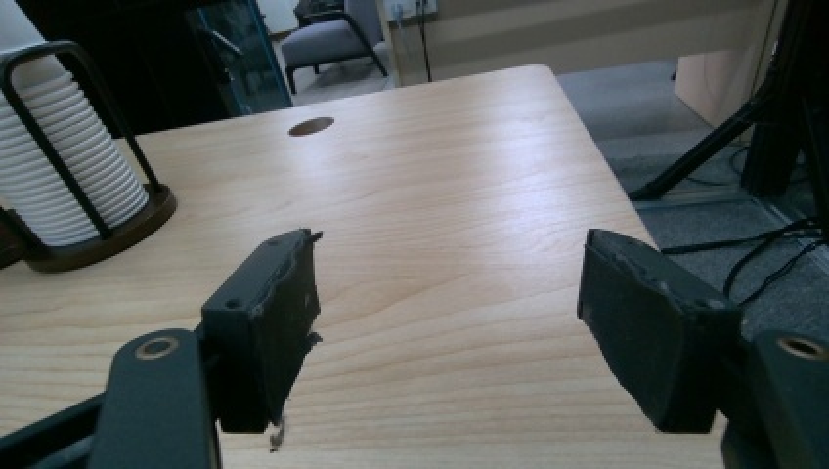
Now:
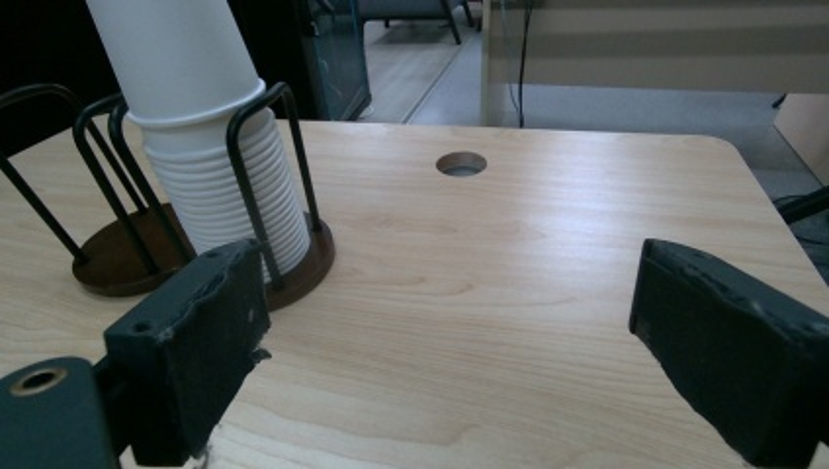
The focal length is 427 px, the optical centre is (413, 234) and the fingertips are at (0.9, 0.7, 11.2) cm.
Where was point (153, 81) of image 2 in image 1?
out of view
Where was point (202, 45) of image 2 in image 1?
out of view
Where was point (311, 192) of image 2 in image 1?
[146, 163]
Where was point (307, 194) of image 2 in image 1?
[143, 166]
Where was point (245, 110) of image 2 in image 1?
[14, 56]
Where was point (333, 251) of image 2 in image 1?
[173, 207]
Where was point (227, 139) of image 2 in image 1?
[3, 89]
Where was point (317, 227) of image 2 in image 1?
[158, 190]
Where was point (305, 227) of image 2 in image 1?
[142, 190]
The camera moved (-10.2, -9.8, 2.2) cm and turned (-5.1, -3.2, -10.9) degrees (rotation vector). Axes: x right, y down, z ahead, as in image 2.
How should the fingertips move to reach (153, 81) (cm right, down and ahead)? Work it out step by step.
Match in image 1: out of view, so can't triangulate
Depth ≈ 20.6 cm
Right of the camera ≈ -12.7 cm
Down from the camera ≈ -7.5 cm
From the fingertips = (right, down, depth) - fingertips = (-12.7, -7.5, 20.6) - (0.9, 0.7, 11.2) = (-13.6, -8.2, 9.4) cm
Between the fingers? no
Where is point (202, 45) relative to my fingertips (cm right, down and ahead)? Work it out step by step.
Match in image 1: out of view, so can't triangulate
Depth ≈ 20.5 cm
Right of the camera = (x - centre x) * depth / focal length = (202 - 413) * 20.5 / 427 = -10.1 cm
Down from the camera = (y - centre y) * depth / focal length = (45 - 234) * 20.5 / 427 = -9.1 cm
From the fingertips = (right, down, depth) - fingertips = (-10.1, -9.1, 20.5) - (0.9, 0.7, 11.2) = (-11.0, -9.8, 9.3) cm
Between the fingers? no
